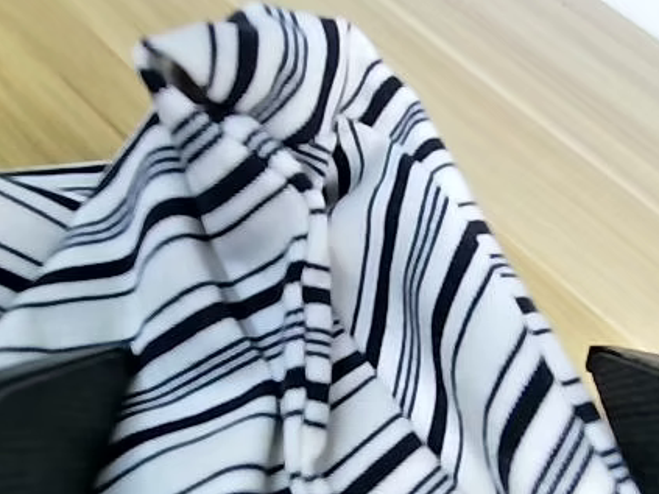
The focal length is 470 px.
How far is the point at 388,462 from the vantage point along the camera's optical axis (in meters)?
0.09

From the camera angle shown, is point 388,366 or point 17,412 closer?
point 17,412

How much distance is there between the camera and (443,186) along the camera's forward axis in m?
0.12

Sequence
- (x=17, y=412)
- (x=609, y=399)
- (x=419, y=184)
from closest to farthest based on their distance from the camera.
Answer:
(x=17, y=412)
(x=609, y=399)
(x=419, y=184)

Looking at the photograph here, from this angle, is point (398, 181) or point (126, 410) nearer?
point (126, 410)

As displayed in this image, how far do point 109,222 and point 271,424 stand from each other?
0.06 meters

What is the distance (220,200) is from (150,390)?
0.134 feet

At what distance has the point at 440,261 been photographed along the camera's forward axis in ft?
0.36

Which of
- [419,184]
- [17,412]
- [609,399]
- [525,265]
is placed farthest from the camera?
[525,265]

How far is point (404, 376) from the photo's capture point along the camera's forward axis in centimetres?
10.5

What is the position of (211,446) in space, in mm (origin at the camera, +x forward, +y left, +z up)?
(83, 22, -37)

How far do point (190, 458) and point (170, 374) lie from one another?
17 mm

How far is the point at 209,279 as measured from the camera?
9.5 cm

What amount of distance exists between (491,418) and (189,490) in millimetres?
60

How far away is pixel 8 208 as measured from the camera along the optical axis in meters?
0.11

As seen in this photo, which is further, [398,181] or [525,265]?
[525,265]

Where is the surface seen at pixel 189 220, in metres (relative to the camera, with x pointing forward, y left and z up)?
(0.099, 0.029, 0.005)

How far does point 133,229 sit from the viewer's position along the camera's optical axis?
102mm

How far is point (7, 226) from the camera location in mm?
105

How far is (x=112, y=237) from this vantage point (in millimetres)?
102

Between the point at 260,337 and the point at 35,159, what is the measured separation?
0.296 ft

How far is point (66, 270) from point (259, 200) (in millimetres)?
43

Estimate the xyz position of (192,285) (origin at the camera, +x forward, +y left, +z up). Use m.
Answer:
(0.095, 0.028, -0.008)
